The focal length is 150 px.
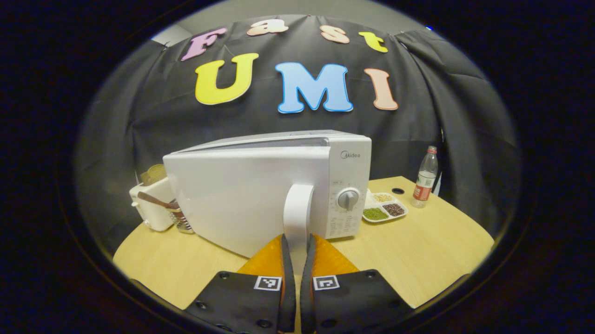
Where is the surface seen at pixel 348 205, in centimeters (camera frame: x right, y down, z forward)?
(9.7, 7.5, 26.2)

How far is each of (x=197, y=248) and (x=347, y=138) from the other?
45.7cm

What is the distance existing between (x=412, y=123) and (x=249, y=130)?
0.920 m

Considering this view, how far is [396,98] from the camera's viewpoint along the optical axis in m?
0.627

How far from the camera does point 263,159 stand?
0.148 metres

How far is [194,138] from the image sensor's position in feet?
1.876

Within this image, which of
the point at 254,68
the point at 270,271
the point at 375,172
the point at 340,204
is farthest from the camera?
the point at 375,172

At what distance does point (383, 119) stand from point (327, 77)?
1.256 feet

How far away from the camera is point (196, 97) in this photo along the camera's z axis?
1.686ft

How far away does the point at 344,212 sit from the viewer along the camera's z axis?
277 mm

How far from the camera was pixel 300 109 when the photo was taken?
621mm

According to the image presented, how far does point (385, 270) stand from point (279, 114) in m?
0.716

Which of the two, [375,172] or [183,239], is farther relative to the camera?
[375,172]

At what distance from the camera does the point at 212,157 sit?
6.58 inches

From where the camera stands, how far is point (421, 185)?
0.360m

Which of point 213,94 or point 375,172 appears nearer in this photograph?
point 213,94

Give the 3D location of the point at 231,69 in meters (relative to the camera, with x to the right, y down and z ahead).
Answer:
(-0.323, -0.568, 0.511)

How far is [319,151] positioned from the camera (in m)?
0.135

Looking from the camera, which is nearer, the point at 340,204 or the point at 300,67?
the point at 340,204

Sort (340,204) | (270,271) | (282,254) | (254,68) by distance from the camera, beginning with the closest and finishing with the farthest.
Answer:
(270,271) < (282,254) < (340,204) < (254,68)

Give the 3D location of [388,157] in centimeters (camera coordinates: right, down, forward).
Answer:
(49.1, -8.2, 68.9)

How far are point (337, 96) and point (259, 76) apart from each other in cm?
38.8

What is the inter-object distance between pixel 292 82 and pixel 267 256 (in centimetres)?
72.1
